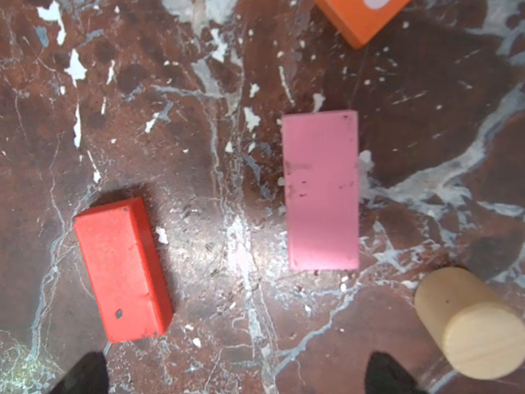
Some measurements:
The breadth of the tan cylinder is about 2.7 centimeters.
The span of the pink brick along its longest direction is 6.0 centimeters.
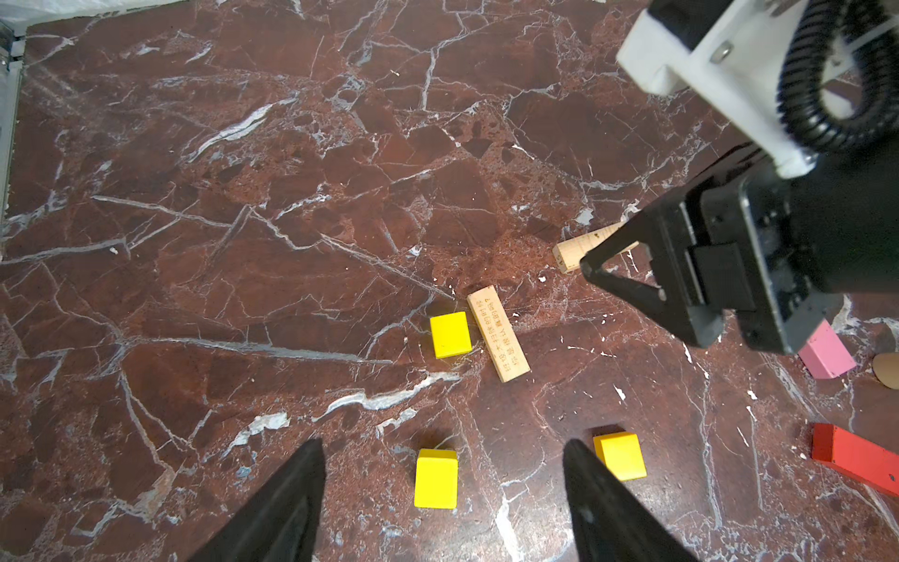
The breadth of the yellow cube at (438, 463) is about 3.0 centimeters.
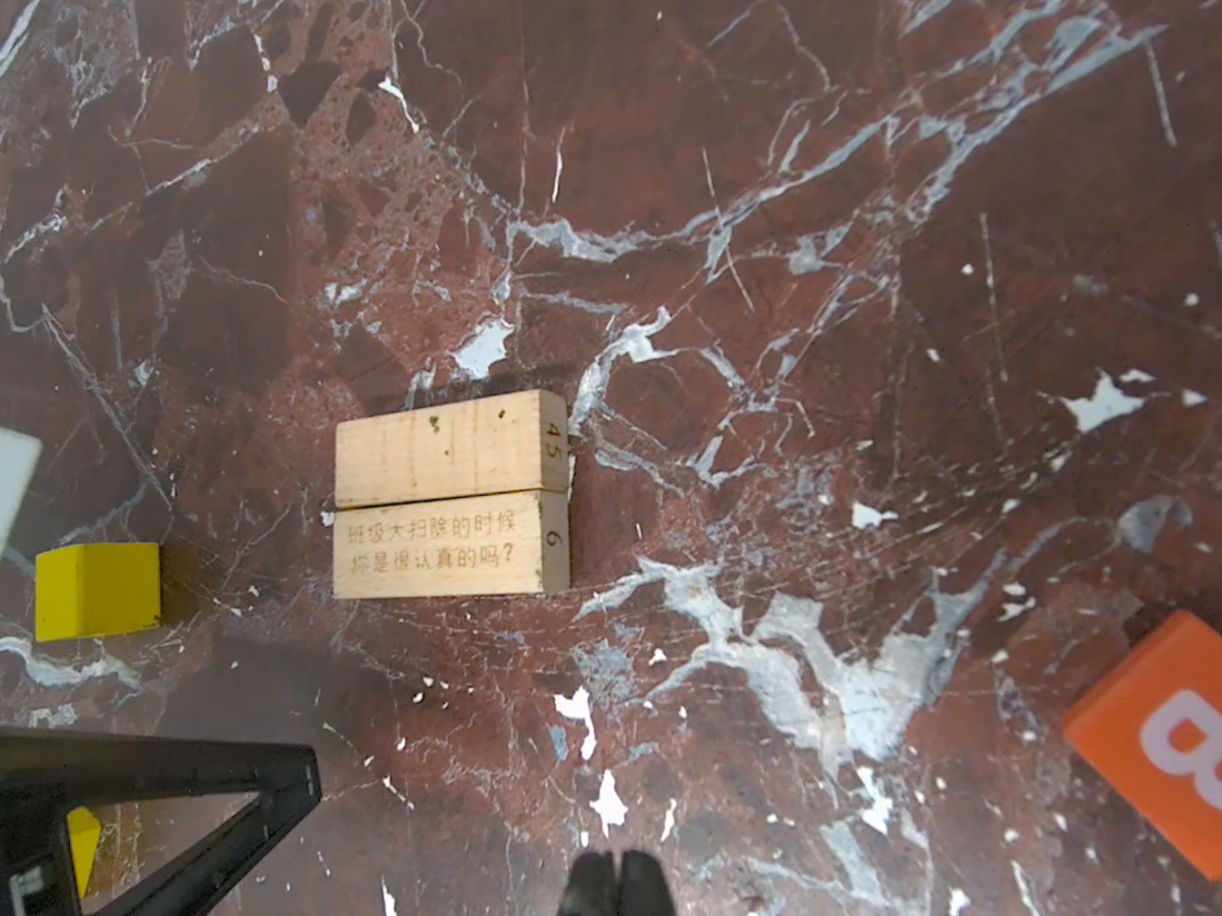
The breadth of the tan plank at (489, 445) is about 2.5 centimeters.
